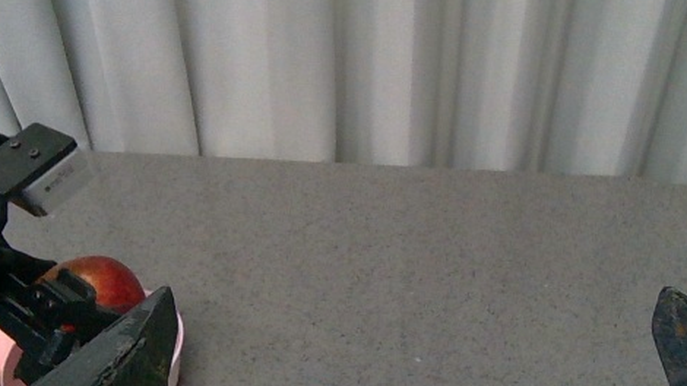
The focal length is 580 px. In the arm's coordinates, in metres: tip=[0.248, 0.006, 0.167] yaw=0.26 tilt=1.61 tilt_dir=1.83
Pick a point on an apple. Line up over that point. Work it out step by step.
Apple: at (119, 291)
Spot straight below the gripper: below the image
Offset right in the image: about -0.167 m
Offset up in the image: about 0.223 m
Image right, in the arm's axes = (cos(yaw), sin(yaw)) = (cos(0.26), sin(0.26)) = (0.966, 0.257)
Image up, in the arm's axes = (-sin(yaw), cos(yaw)) = (-0.257, 0.966)
Move = offset right * image right + offset up * image up = -0.167 * (0.966, 0.257) + 0.223 * (-0.257, 0.966) = (-0.219, 0.172) m
Target = tip + move = (0.248, 0.006) + (-0.219, 0.172) = (0.029, 0.178) m
Distance to move = sqrt((-0.219)^2 + 0.172^2) = 0.278 m
Lined up before the move (within 0.02 m)? 0.278 >= 0.02, so no
